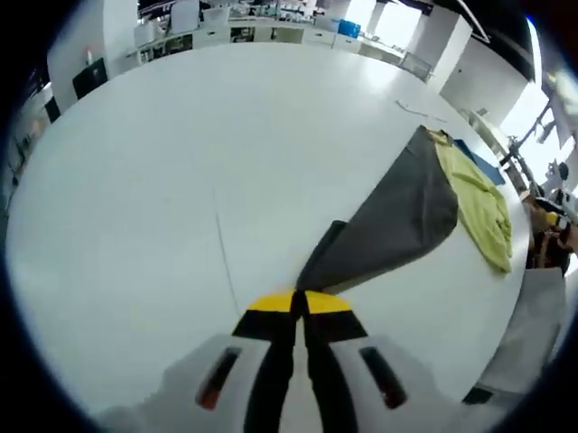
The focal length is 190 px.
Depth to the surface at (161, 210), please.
Approximately 156 millimetres
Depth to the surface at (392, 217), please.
Approximately 188 millimetres
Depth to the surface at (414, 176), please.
Approximately 238 millimetres
